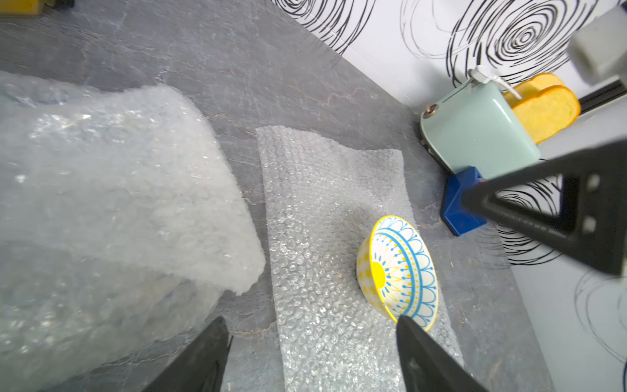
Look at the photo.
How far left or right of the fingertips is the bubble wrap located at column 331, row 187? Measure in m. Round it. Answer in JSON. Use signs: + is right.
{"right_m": 0.03}
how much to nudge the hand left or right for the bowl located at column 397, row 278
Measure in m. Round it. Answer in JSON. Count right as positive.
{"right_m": 0.11}
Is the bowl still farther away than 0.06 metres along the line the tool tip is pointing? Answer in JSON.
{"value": true}
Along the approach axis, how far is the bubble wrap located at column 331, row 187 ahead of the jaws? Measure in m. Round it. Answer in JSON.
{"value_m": 0.21}
